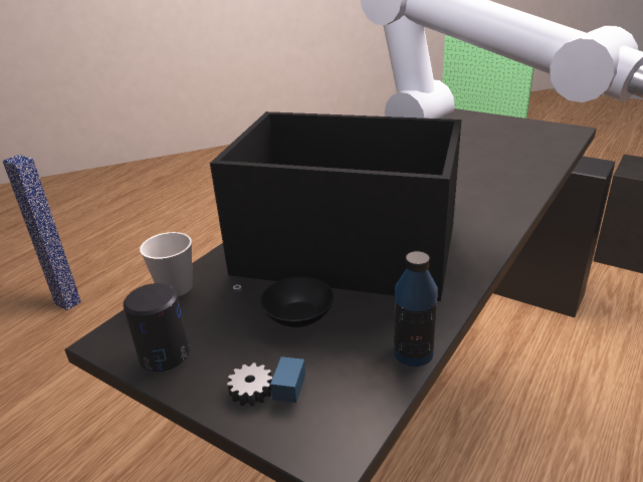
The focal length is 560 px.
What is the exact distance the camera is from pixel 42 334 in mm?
2341

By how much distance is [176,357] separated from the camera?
0.81m

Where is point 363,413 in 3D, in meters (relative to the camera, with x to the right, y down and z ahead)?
(0.054, 0.224, 0.733)

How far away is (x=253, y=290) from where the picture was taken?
0.98 meters

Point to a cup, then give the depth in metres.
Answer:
(173, 265), 0.932 metres

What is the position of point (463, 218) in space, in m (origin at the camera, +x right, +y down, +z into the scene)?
(0.292, -0.046, 1.160)

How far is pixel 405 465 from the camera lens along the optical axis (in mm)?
1714

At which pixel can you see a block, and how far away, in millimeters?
[288,380], 750 millimeters

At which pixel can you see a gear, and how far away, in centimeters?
[250,384], 76.1 centimeters

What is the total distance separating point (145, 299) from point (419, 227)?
417mm

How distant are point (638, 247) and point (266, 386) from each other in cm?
223.7

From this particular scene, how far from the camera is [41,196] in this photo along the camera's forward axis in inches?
88.03

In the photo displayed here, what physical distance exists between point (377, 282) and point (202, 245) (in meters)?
2.08

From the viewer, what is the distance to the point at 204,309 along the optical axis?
0.94m

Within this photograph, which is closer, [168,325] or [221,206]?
[168,325]

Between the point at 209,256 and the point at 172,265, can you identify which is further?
the point at 209,256

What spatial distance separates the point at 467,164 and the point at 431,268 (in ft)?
1.89

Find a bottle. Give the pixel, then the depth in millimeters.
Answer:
[415, 312], 752 millimeters

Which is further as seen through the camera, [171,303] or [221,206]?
[221,206]

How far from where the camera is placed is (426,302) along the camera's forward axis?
0.74 meters

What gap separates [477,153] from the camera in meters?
1.45
